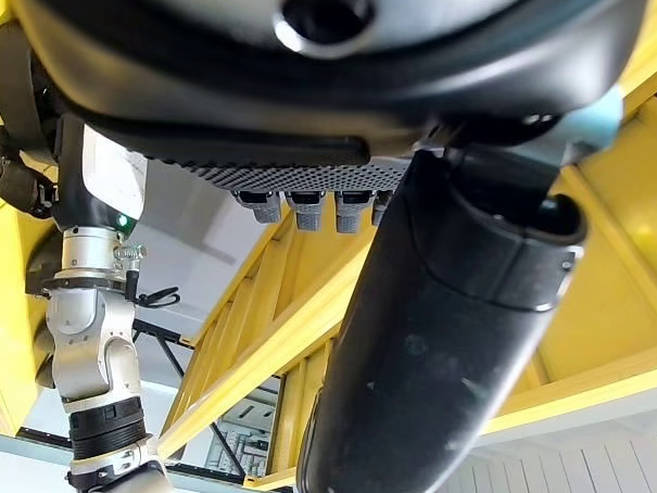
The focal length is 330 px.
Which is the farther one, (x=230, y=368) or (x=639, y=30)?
(x=230, y=368)

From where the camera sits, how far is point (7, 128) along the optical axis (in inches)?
11.85

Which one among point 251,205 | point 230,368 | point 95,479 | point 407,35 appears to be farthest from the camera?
point 230,368

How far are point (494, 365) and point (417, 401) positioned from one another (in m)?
0.018

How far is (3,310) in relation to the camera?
494 millimetres

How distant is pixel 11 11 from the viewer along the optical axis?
10.84 inches

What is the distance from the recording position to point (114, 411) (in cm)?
31.1

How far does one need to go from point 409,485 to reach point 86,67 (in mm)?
107

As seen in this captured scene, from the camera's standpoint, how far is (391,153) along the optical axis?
6.5 centimetres

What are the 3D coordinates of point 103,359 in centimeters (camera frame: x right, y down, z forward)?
(-20.7, 10.5, 30.8)

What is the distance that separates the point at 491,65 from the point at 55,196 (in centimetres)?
38.4

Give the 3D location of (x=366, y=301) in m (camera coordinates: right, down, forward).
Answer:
(0.008, 0.012, 0.072)

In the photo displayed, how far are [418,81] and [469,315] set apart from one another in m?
0.041

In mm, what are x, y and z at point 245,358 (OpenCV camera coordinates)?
(-123, 169, 494)

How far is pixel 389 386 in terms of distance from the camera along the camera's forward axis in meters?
0.070

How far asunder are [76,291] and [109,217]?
73 millimetres

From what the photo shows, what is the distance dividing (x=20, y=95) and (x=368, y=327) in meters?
0.372

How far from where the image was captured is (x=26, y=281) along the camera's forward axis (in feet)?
1.682

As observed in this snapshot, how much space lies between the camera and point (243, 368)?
50.1 centimetres

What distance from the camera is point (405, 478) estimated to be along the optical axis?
0.261ft

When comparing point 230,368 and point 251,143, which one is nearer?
point 251,143

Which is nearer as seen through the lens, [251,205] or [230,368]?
[251,205]

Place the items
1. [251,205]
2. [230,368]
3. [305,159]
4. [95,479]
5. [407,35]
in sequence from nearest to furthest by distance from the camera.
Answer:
1. [407,35]
2. [305,159]
3. [251,205]
4. [95,479]
5. [230,368]
